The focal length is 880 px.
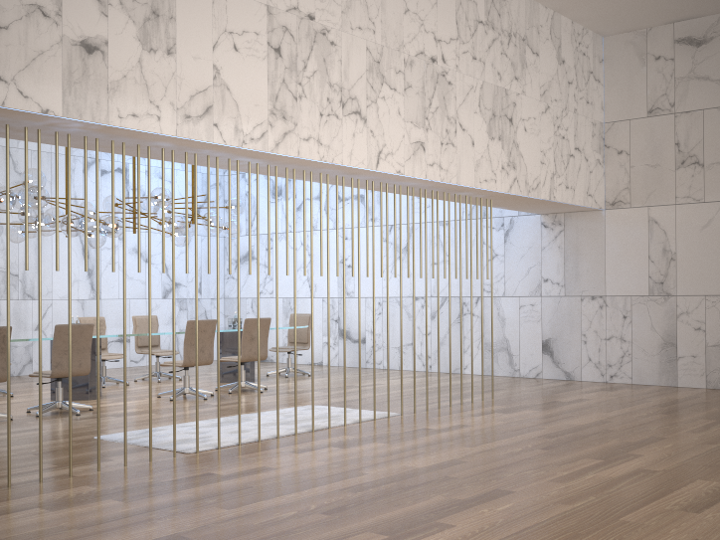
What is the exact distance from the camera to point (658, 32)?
1257cm

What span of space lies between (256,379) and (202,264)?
4566 millimetres

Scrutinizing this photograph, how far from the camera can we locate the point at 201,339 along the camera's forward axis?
1093 cm

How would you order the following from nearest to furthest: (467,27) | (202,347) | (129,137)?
(129,137)
(467,27)
(202,347)

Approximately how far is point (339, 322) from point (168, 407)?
20.3 ft

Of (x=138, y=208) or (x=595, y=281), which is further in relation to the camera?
(x=595, y=281)

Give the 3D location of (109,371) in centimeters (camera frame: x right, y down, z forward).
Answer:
(-433, 176, 1504)

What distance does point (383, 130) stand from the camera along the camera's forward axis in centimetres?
877

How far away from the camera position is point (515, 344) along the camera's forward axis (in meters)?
13.8

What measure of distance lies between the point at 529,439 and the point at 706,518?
2817mm

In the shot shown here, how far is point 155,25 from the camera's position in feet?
21.5

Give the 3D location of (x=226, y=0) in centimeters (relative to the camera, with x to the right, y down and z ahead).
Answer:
(-108, -218, 713)

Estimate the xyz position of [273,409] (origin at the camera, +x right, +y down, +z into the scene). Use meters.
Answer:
(-0.98, 1.58, 9.92)

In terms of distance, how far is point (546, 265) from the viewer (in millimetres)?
13522

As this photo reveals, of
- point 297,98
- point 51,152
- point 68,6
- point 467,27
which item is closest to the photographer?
point 68,6

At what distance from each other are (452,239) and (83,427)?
25.1ft

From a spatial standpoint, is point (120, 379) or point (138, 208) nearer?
point (138, 208)

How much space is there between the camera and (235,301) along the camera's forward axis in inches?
696

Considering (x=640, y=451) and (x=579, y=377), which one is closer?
(x=640, y=451)

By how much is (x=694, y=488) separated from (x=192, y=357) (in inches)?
258

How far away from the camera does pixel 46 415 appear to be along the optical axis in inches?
371

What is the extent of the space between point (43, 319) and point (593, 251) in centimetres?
892

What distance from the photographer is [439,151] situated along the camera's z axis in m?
9.56
